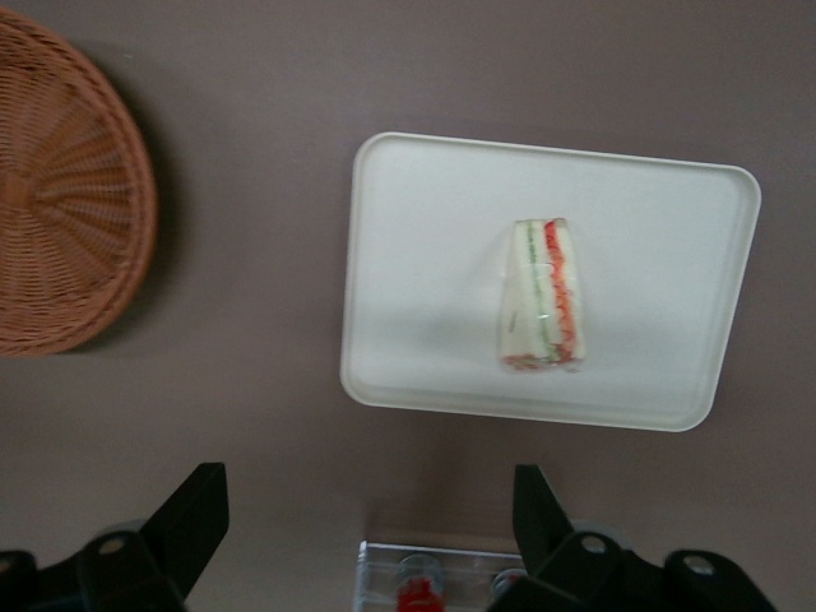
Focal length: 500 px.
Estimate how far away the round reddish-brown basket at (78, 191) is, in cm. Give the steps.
Physical size ≈ 24.4 cm
Opposite edges: (78, 52), (78, 343)
Apparent size = 343 - 52 = 291 px
Distance from the camera = focal length · physical size / apparent size = 500 · 24.4 / 291 = 41.9 cm
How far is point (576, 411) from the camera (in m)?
0.512
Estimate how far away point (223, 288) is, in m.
0.491
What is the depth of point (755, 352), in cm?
49.6
